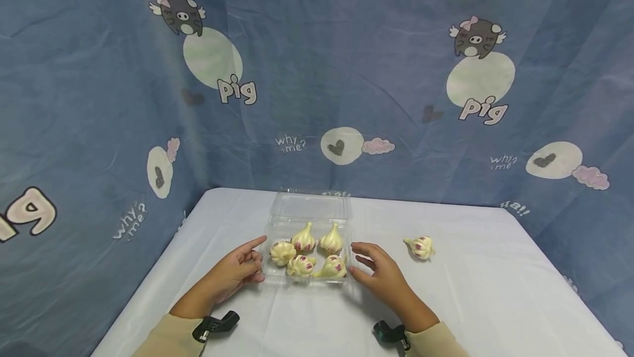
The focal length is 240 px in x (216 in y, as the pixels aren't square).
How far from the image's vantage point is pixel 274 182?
0.758m

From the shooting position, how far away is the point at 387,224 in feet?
2.291

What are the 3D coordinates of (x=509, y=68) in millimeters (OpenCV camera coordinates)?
(390, -258, 508)

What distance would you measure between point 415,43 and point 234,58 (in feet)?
1.300

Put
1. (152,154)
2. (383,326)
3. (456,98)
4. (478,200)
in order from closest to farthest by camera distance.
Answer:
(383,326) → (152,154) → (456,98) → (478,200)

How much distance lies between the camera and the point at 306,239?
583mm

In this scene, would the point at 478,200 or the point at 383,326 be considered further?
the point at 478,200

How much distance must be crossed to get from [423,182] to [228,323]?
2.098 ft

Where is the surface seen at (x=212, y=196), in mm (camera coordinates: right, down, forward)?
(-347, 61, 736)

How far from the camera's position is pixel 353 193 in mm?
784

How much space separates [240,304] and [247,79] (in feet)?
1.826

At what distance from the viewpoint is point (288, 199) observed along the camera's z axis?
759mm

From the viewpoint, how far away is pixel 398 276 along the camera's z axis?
45.5cm

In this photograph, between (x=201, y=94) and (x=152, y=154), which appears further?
(x=201, y=94)

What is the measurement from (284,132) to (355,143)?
0.198m

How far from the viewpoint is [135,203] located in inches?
17.12

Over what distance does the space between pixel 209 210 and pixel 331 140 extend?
16.66 inches

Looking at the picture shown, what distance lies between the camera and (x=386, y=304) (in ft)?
1.455

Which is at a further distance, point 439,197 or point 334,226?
point 439,197

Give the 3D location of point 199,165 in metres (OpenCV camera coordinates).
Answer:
(-0.382, -0.044, 0.729)

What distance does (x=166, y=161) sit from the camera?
568 mm

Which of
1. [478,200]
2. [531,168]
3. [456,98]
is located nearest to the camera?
[456,98]

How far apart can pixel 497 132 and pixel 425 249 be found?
0.387 meters
